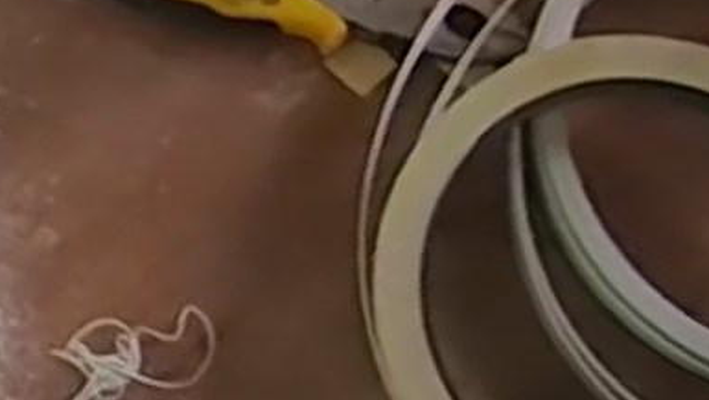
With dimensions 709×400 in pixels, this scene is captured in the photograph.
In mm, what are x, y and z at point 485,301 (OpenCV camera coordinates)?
(52, 41, 577)

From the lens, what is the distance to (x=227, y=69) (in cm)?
57.4

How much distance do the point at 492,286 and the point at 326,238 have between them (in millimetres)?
77

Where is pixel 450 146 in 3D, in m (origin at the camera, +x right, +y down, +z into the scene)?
(0.035, -0.020, 0.528)

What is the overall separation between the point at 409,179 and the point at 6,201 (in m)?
0.16

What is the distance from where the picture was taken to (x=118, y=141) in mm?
568

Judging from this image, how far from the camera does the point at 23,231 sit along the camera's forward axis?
1.833ft

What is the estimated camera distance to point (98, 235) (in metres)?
0.56

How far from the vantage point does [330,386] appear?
0.55m

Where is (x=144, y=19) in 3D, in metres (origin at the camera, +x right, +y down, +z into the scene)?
(-0.087, -0.075, 0.577)

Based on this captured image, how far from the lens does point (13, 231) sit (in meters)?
0.56

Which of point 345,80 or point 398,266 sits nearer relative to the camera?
point 398,266

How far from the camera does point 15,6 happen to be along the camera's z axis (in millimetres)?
578

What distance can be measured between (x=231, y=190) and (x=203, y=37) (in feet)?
0.22

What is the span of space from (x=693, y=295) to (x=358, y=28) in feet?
0.55

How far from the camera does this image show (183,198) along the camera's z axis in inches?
22.04

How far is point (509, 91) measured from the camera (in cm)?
53.1

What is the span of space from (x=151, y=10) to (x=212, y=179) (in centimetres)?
7.7

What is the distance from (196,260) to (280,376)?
0.186 feet
